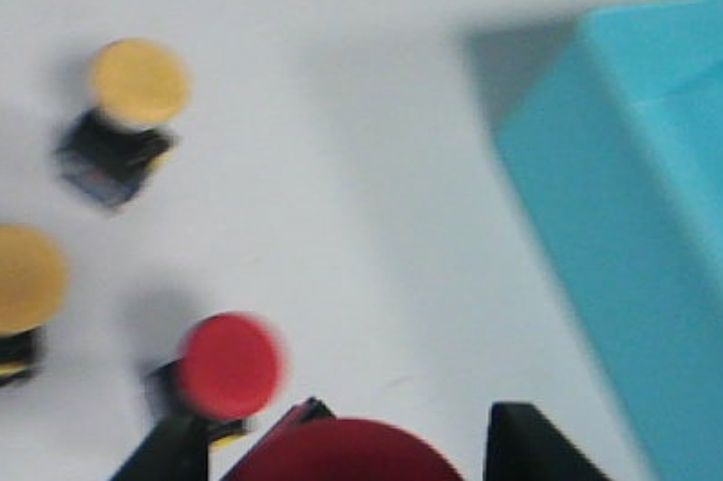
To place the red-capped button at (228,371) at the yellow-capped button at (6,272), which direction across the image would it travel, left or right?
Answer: Left.
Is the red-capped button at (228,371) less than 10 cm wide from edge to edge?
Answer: Yes.
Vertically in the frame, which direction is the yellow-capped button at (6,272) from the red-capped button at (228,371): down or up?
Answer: Up.
